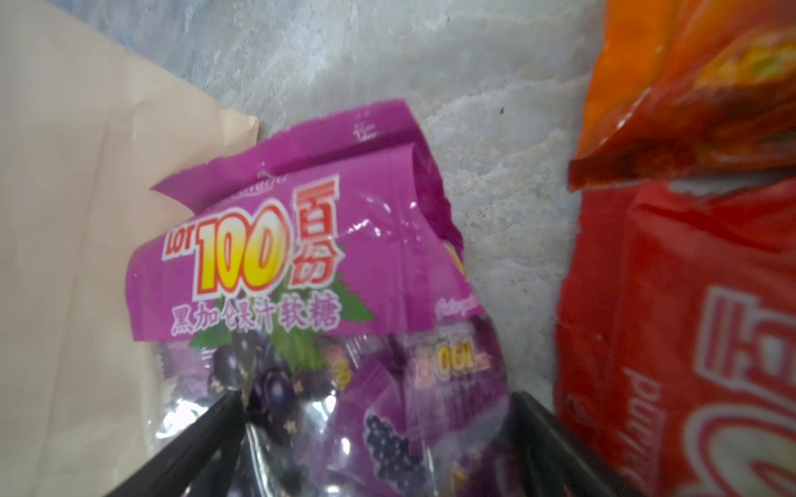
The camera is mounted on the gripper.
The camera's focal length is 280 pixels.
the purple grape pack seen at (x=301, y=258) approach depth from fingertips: 10 mm.
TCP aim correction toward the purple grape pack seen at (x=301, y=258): Left by 24 mm and up by 49 mm.
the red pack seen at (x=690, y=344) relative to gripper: Right by 64 mm, up by 45 mm and back by 19 mm.
